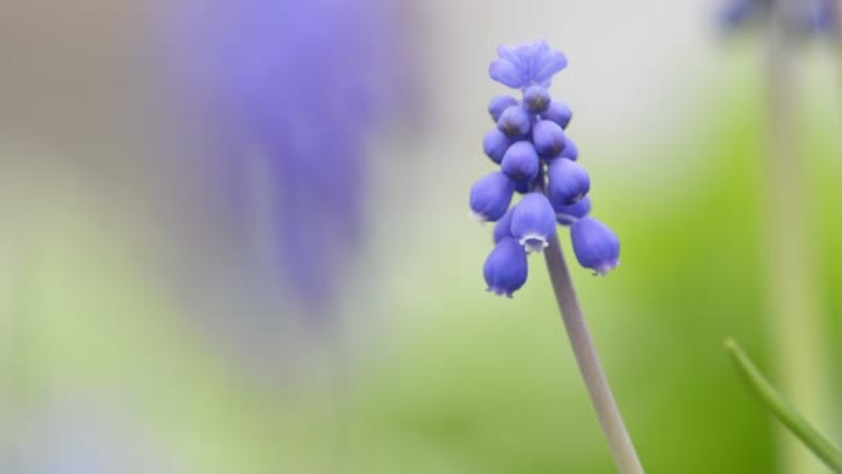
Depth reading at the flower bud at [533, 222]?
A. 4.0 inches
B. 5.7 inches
B. 5.7 inches
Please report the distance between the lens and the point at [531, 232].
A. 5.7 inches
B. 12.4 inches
A. 5.7 inches
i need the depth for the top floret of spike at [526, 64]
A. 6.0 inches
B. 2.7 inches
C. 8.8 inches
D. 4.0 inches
A. 6.0 inches
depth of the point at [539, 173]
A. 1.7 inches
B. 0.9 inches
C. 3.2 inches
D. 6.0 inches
D. 6.0 inches
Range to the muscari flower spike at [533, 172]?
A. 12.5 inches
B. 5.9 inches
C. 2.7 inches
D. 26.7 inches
B. 5.9 inches
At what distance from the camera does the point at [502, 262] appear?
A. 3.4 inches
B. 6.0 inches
B. 6.0 inches
